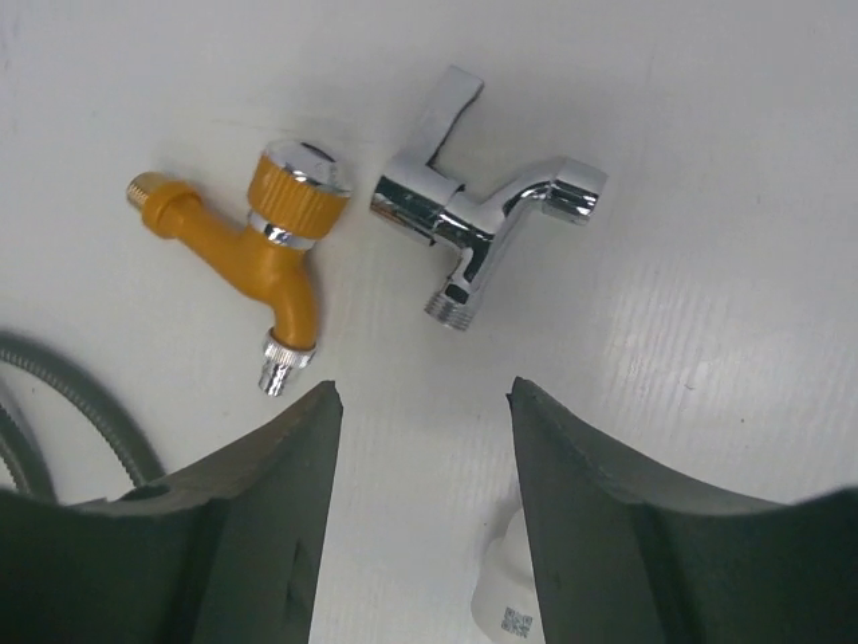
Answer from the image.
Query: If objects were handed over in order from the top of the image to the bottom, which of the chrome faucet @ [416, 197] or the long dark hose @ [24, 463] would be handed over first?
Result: the chrome faucet
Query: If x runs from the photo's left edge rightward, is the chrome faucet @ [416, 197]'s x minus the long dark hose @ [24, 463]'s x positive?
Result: yes
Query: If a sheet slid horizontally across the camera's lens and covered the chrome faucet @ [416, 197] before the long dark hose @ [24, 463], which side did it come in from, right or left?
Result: right
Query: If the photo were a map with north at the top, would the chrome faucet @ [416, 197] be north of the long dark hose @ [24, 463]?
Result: yes
